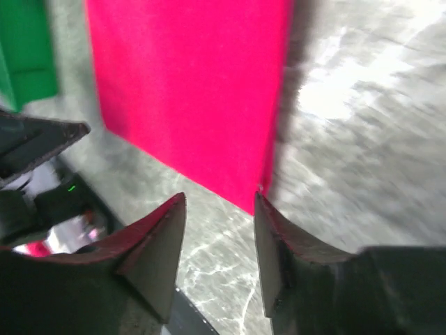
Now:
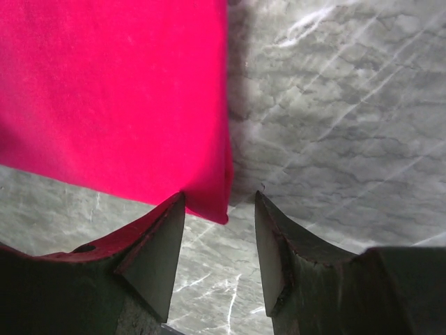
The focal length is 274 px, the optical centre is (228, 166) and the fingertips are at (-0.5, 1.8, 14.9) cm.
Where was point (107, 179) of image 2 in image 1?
[185, 165]
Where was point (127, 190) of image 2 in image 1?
[197, 177]
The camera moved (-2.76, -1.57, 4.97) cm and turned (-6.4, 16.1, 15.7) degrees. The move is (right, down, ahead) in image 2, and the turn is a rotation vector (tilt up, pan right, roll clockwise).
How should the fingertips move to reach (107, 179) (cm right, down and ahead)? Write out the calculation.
Match in image 1: (185, 165)
Lens distortion: small
Without the rotation = (185, 165) rotated by (6.4, -16.1, -15.7) degrees = (98, 157)
Shift in y = 157 − 179 = -22 px
Pixels from centre = 157 − 166 = -9 px
Depth = (focal length × move down − pixels from centre × move ahead) ÷ shift = (274 × (-1.57) − (-9) × 4.97) ÷ (-22) = (-430.18 − (-44.73)) ÷ (-22) = -385.45 ÷ (-22) = 17.5 cm
Right of the camera = (x − centre x) × depth ÷ focal length = (107 − 228) × 17.5 ÷ 274 = -7.7 cm
Down from the camera = (y − centre y) × depth ÷ focal length = (179 − 166) × 17.5 ÷ 274 = 0.8 cm
Offset = (right, down, depth) − fingertips = (-7.7, 0.8, 17.5) − (-0.5, 1.8, 14.9) = (-7.2, -1.0, 2.6) cm
Between the fingers? no
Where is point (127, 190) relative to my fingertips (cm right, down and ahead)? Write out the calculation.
Match in image 1: (197, 177)
Lens distortion: small
Without the rotation = (197, 177) rotated by (6.4, -16.1, -15.7) degrees = (115, 166)
Shift in y = 166 − 190 = -24 px
Pixels from centre = 166 − 166 = 0 px
Depth = (focal length × move down − pixels from centre × move ahead) ÷ shift = (274 × (-1.57) − 0 × 4.97) ÷ (-24) = (-430.18 − 0) ÷ (-24) = -430.18 ÷ (-24) = 17.9 cm
Right of the camera = (x − centre x) × depth ÷ focal length = (127 − 228) × 17.9 ÷ 274 = -6.6 cm
Down from the camera = (y − centre y) × depth ÷ focal length = (190 − 166) × 17.9 ÷ 274 = 1.6 cm
Offset = (right, down, depth) − fingertips = (-6.6, 1.6, 17.9) − (-0.5, 1.8, 14.9) = (-6.1, -0.2, 3.0) cm
Between the fingers? no
